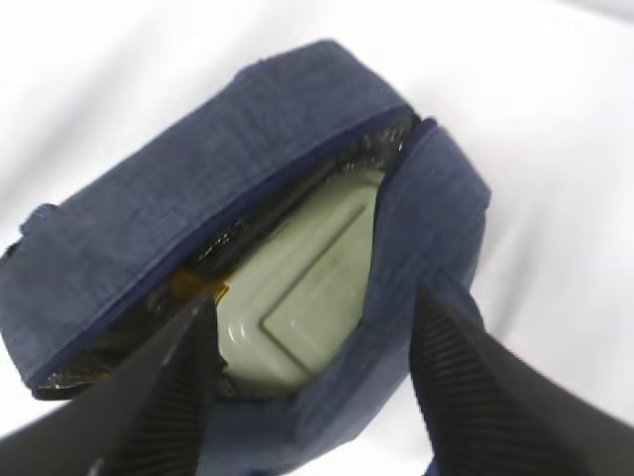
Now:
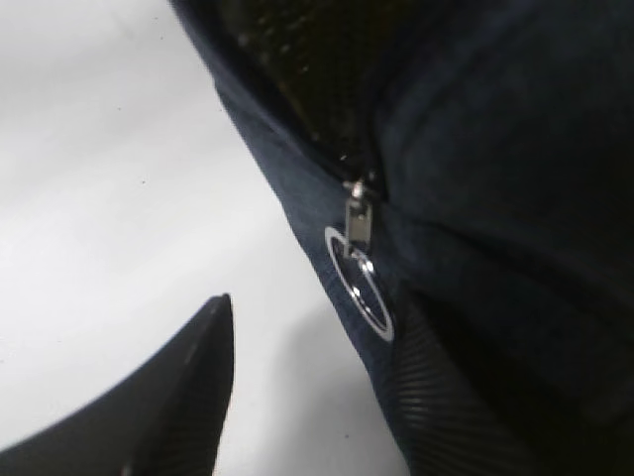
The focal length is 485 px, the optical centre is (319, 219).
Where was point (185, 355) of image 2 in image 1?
on the gripper
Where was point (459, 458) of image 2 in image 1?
on the gripper
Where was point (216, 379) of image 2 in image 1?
on the gripper
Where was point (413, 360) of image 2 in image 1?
on the gripper
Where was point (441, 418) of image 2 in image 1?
on the gripper
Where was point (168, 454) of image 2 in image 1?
on the gripper
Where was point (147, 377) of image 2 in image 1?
on the gripper
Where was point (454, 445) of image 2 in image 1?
on the gripper
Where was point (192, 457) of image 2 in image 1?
on the gripper
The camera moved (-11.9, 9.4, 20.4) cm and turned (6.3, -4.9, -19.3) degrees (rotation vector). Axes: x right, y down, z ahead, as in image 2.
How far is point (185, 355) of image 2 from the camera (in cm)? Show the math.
Same point in image 1: it moves with the camera, so can't triangulate
Depth by eye ≈ 8.7 cm
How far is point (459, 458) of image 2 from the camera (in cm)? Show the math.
Same point in image 1: it moves with the camera, so can't triangulate
Depth by eye ≈ 7.8 cm
